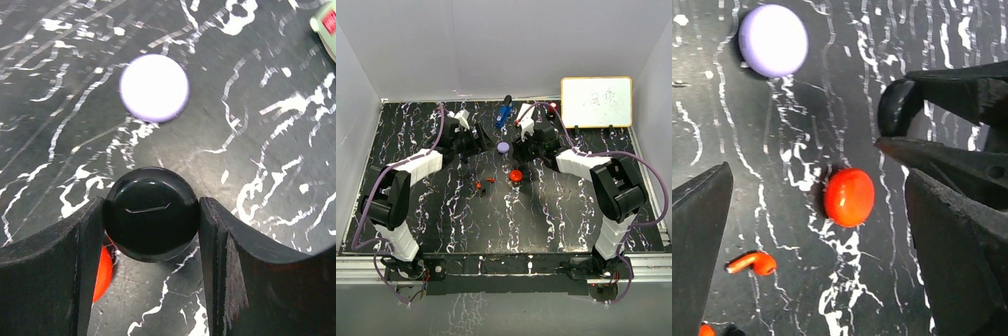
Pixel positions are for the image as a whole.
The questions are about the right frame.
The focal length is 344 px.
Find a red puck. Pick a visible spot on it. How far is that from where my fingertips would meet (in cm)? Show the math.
Where the fingertips would meet: at (816, 172), depth ≈ 14.9 cm
Red puck: at (849, 196), depth ≈ 27.8 cm
Ahead = object depth - fingertip depth = 27.8 - 14.9 = 12.9 cm
Right of the fingertips ≈ 2.6 cm
Down from the fingertips ≈ 3.6 cm
Straight-line distance = √(ahead² + right² + down²) = √(12.9² + 2.6² + 3.6²) = 13.6 cm
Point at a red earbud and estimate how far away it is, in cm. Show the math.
Location: (752, 264)
Edge pixels: (730, 261), (776, 264)
Size in pixels = √((776 - 730)² + (264 - 261)²) = 46 px
Real size ≈ 3.2 cm
Depth = focal length · real size / size in pixels = 344 · 3.2 / 46 = 23.9 cm
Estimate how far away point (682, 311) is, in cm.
9.7
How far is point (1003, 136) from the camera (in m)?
0.239
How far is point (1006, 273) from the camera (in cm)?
6.6
